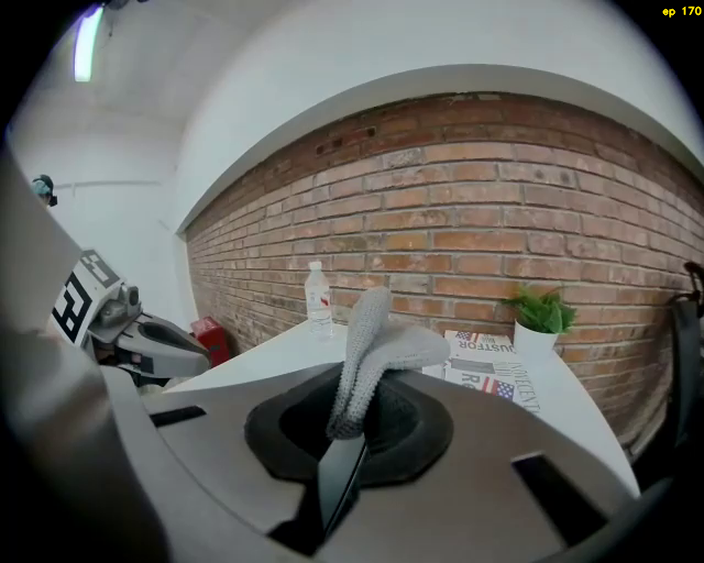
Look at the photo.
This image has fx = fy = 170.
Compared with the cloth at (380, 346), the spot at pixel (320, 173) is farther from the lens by 423 millimeters.
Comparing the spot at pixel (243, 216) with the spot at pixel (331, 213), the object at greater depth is the spot at pixel (243, 216).
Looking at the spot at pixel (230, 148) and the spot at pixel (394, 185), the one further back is the spot at pixel (230, 148).
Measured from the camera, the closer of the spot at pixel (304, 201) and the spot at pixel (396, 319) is the spot at pixel (396, 319).
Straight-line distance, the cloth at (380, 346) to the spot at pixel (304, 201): 612 millimeters.
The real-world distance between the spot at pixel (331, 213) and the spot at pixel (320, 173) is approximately 162 millimeters.
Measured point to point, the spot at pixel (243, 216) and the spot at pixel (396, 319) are 921 millimeters apart.
